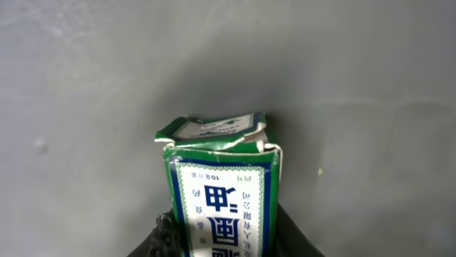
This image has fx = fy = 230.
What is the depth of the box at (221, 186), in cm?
6.6
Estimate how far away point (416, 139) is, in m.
0.089
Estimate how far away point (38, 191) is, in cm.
9.6
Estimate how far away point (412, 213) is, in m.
0.100
